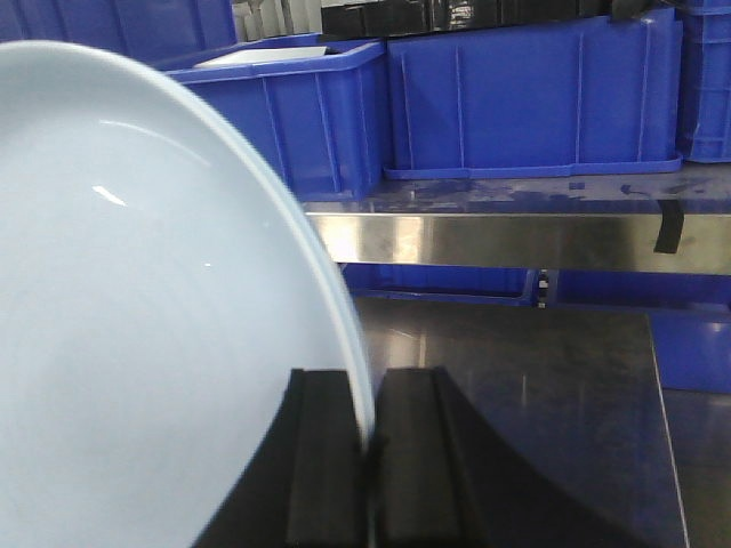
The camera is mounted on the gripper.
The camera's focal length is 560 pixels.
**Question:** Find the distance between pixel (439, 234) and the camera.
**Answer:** ~0.570 metres

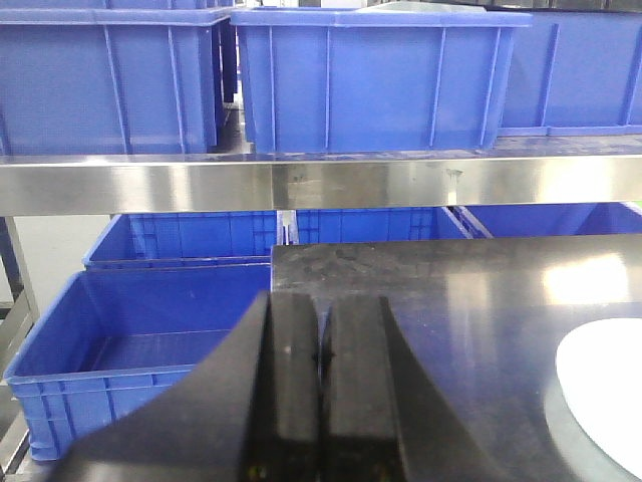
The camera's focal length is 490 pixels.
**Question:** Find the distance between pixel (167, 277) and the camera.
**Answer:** ~1.123 metres

